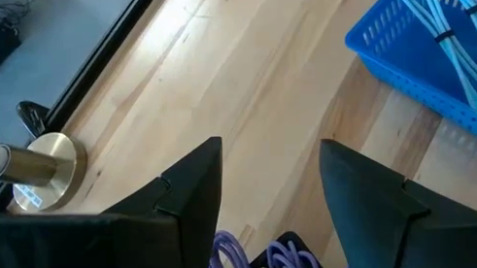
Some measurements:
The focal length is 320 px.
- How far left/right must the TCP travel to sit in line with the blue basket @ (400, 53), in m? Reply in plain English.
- The side offset from the fingertips to the blue basket @ (400, 53) works out to 0.137 m right.
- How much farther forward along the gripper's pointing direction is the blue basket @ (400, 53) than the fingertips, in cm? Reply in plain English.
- Looking down the gripper's axis, the fingertips are behind the blue basket @ (400, 53) by 19.0 cm.
